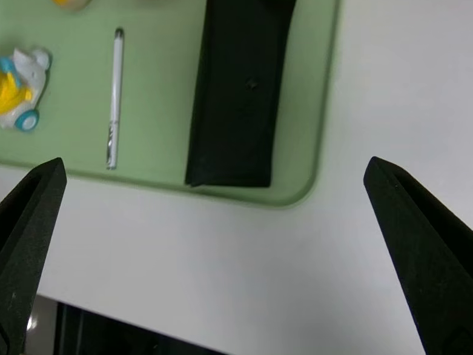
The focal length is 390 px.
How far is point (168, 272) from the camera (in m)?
0.385
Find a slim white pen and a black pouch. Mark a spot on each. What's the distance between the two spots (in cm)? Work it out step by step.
Slim white pen: at (119, 31), depth ≈ 39.3 cm
Black pouch: at (248, 16), depth ≈ 31.3 cm
Gap across the image ≈ 11.7 cm
Depth gap = 39.3 − 31.3 = 8.0 cm
Distance = √(gap across the image² + depth gap²) = √(11.7² + 8.0²) = 14.2 cm
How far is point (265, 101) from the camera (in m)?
0.315
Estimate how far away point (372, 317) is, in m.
0.313
